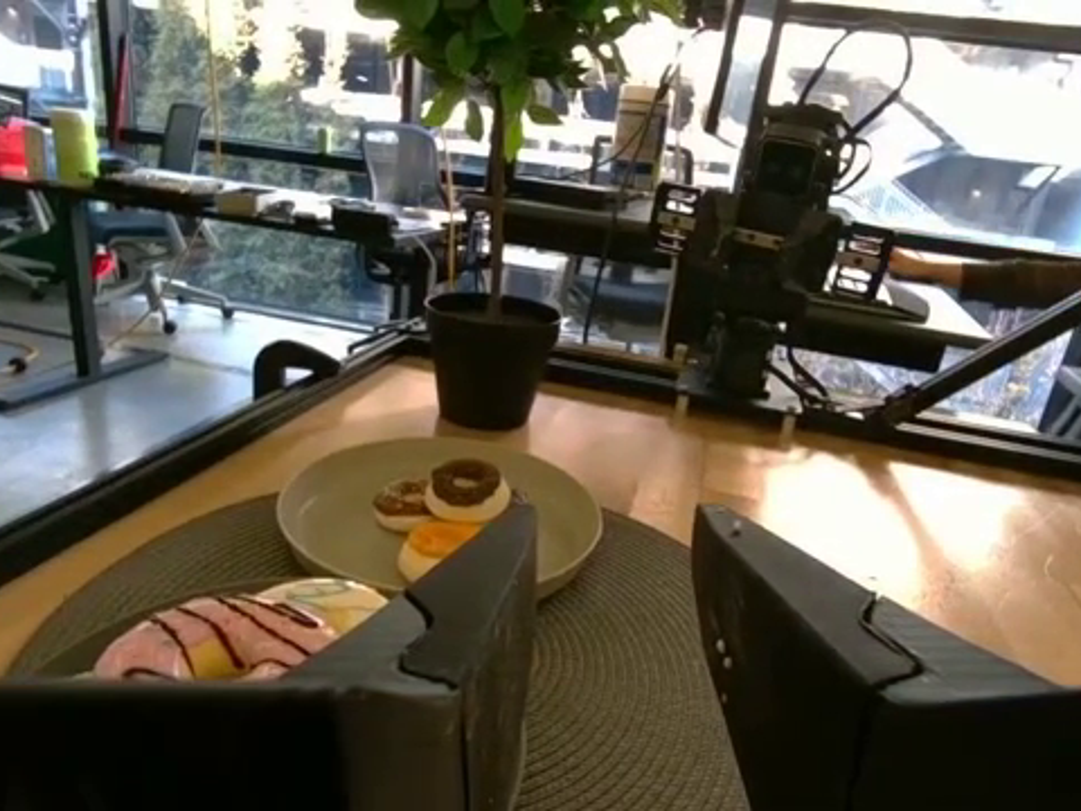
Along the camera axes (x forward, y right, z up), how far is the cream donut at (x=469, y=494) from the camera in each direction? Give signed values in m.
(0.429, -0.050, -0.047)
